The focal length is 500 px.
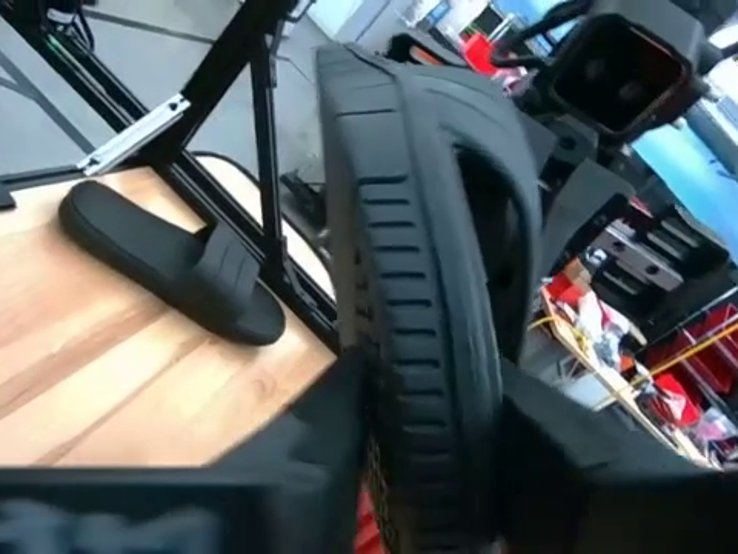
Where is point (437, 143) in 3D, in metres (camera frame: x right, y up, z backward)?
(0.014, 0.026, -0.099)

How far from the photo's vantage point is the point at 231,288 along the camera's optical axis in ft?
1.758

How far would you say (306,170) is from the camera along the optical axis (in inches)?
129.23

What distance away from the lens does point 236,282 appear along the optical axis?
0.548m

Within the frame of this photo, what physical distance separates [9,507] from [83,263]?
0.522 meters

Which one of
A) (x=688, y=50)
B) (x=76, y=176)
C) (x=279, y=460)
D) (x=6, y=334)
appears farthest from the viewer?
(x=76, y=176)

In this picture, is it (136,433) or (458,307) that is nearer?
(458,307)

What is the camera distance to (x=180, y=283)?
1.702ft

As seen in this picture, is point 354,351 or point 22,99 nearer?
point 354,351

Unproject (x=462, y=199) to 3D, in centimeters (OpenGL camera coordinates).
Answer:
(1.8, 1.5, -9.6)

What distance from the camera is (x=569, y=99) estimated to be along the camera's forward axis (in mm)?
229

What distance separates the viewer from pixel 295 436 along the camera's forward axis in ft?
0.215

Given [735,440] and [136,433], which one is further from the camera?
[735,440]

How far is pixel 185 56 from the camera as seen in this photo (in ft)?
11.554

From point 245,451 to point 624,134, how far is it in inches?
9.13

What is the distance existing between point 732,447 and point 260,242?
3538 mm

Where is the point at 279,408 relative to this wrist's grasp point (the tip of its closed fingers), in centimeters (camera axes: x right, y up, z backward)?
(-11.0, -12.6, -44.0)

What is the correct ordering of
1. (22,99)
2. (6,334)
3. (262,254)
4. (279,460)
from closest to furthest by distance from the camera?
(279,460), (6,334), (262,254), (22,99)

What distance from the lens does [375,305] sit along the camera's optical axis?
0.093 m

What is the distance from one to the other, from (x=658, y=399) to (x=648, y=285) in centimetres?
267.4

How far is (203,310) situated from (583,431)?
0.513m

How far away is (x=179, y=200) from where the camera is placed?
2.208 ft

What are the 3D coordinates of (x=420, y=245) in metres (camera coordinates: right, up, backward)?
(0.010, 0.006, -0.092)

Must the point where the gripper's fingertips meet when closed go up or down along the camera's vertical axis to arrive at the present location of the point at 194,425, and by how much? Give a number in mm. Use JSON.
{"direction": "down", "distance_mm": 118}

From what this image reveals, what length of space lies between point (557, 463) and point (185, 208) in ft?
2.226

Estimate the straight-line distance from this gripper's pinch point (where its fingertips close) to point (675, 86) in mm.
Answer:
184

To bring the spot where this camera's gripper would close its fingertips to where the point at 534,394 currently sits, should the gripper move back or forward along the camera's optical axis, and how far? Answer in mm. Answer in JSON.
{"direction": "back", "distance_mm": 30}
